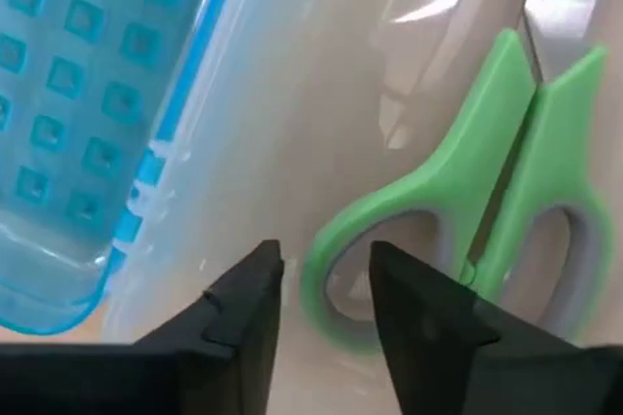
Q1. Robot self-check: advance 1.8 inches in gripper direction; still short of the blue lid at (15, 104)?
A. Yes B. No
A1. B

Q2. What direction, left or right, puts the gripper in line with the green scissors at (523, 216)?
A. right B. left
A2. A

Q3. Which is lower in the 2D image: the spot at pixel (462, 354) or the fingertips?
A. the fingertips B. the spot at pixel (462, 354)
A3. B

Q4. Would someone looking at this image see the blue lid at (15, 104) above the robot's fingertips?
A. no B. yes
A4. B

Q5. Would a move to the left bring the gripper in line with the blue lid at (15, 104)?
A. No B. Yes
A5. B

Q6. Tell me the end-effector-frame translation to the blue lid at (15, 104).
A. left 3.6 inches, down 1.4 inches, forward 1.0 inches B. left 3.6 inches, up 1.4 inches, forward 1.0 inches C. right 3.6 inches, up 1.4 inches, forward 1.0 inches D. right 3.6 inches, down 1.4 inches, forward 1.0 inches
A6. B

